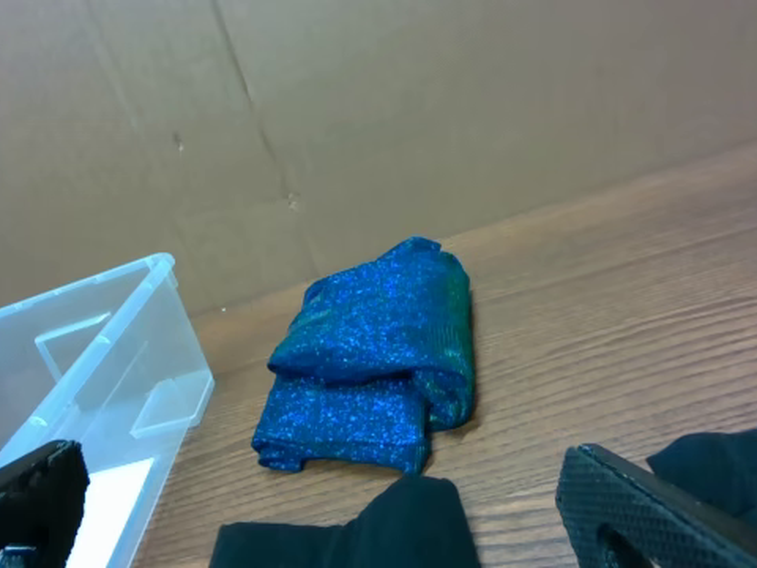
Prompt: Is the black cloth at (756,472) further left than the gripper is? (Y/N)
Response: N

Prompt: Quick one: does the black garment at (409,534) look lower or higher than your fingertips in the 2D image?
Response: lower

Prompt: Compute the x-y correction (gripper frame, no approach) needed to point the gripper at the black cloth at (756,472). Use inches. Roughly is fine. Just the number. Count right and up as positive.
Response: 8, -4

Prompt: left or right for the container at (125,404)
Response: left

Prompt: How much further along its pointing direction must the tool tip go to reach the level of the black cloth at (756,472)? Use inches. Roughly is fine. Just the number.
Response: 4

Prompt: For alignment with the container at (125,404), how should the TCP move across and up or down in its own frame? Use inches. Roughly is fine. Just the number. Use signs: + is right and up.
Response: -6, -7

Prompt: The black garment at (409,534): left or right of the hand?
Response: right

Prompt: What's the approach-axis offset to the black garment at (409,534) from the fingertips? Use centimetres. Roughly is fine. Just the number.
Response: 12

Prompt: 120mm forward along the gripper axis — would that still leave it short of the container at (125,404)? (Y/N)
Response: Y

